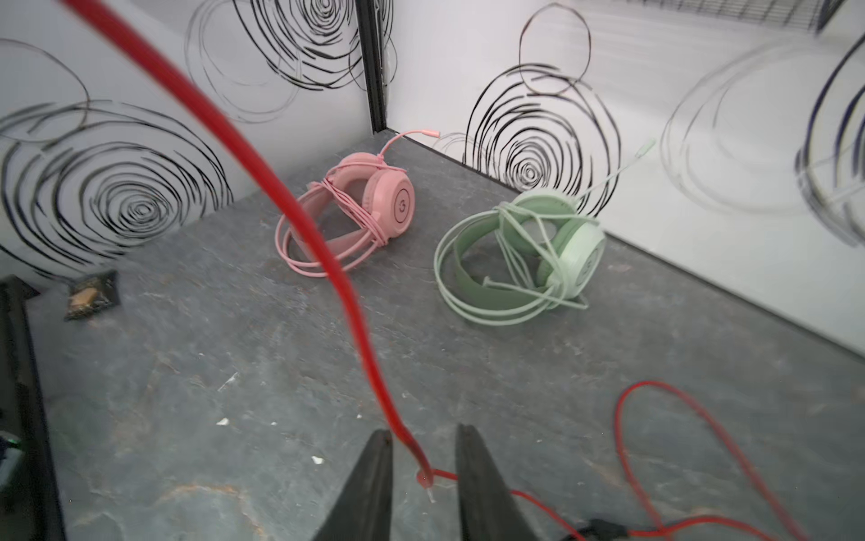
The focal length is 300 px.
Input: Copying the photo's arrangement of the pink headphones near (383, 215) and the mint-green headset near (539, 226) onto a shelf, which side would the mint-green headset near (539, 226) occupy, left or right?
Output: right
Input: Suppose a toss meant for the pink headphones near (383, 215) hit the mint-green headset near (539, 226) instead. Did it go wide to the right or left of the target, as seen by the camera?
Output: right
